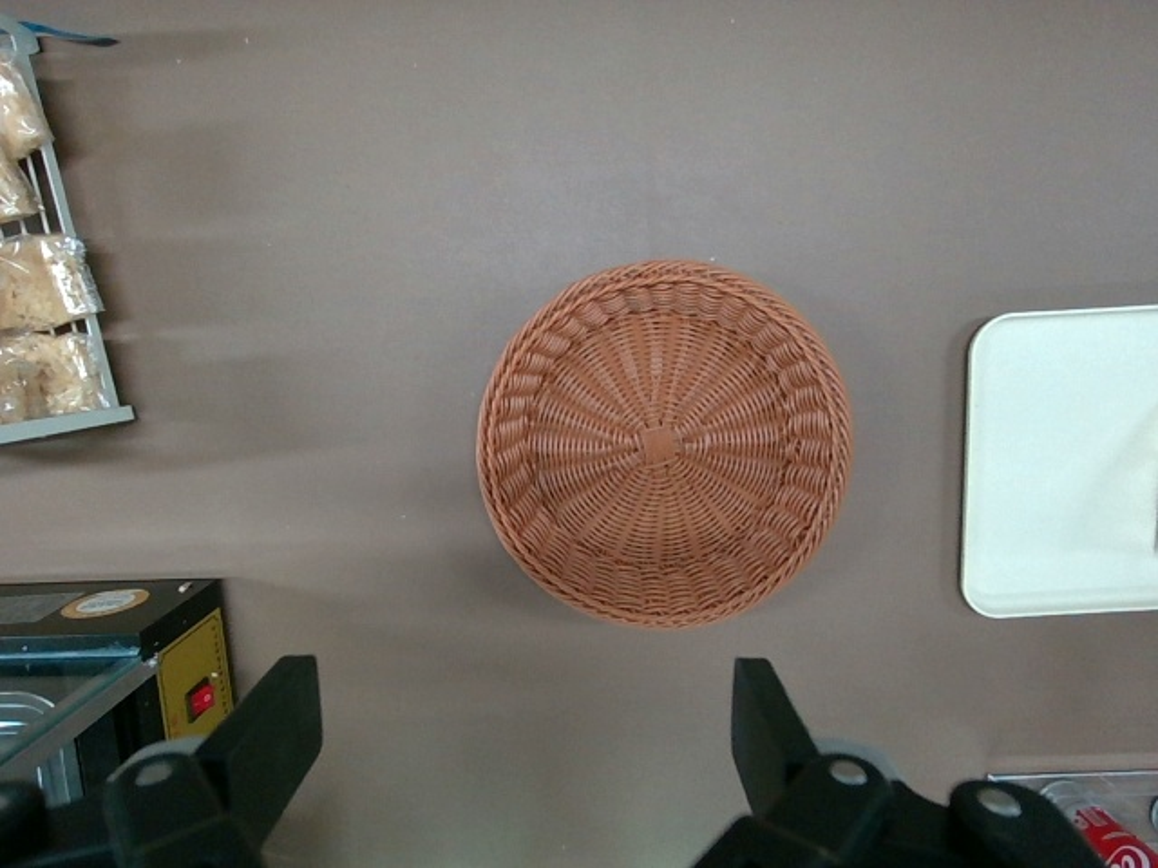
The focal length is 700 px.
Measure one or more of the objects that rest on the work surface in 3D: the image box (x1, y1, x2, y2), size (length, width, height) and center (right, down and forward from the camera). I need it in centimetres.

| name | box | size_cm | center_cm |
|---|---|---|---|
| round wicker basket | [478, 260, 850, 627] | [28.4, 28.3, 5.7] | [6.8, 1.2, 57.4] |

